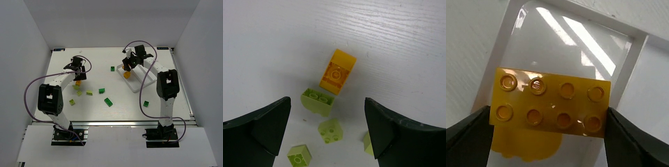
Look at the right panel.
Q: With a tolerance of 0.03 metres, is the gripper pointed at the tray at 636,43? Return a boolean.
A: False
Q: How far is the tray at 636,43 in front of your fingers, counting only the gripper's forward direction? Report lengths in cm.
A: That'd be 7.4 centimetres.
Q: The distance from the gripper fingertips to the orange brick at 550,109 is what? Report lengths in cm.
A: It's 1.2 centimetres.
